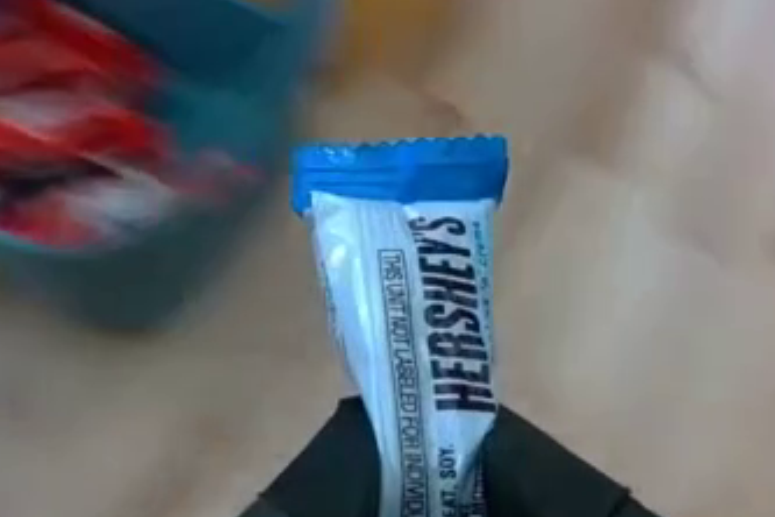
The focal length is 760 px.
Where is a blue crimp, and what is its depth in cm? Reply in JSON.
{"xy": [420, 168], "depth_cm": 11.3}
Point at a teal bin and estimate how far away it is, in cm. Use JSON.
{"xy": [238, 50], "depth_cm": 29.5}
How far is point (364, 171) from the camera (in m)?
0.114
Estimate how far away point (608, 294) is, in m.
0.281
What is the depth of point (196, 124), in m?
0.309
